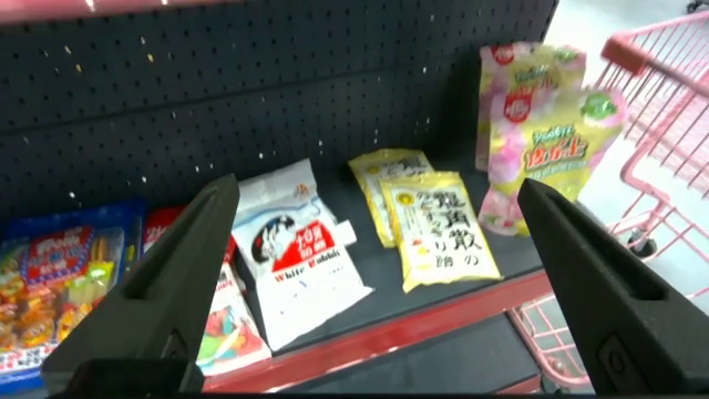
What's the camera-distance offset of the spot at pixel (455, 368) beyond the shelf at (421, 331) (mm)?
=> approximately 302 mm
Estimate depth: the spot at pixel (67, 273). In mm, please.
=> approximately 445 mm
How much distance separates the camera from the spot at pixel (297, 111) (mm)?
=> approximately 533 mm
